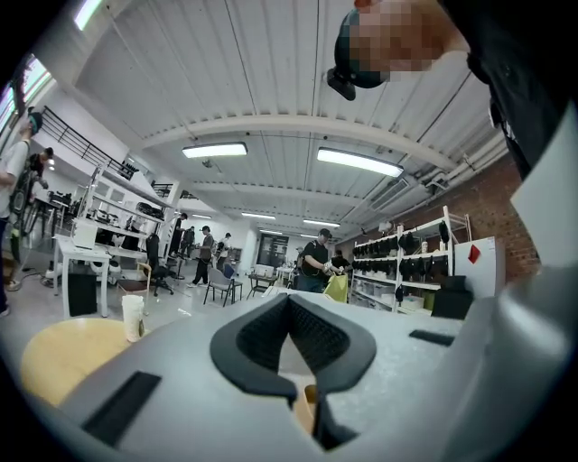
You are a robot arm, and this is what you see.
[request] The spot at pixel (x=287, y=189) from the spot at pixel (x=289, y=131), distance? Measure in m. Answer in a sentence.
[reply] The distance from the spot at pixel (x=287, y=189) to the spot at pixel (x=289, y=131) is 1.70 meters.
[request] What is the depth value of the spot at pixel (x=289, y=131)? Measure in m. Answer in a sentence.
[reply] The spot at pixel (x=289, y=131) has a depth from the camera of 1.71 meters.
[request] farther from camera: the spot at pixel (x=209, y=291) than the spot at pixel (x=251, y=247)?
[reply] No
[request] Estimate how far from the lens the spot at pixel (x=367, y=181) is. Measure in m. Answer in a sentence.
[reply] The range from the camera to the spot at pixel (x=367, y=181) is 2.52 meters.
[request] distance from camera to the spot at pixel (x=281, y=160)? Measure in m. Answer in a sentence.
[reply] From the lens, the spot at pixel (x=281, y=160) is about 2.37 meters away.
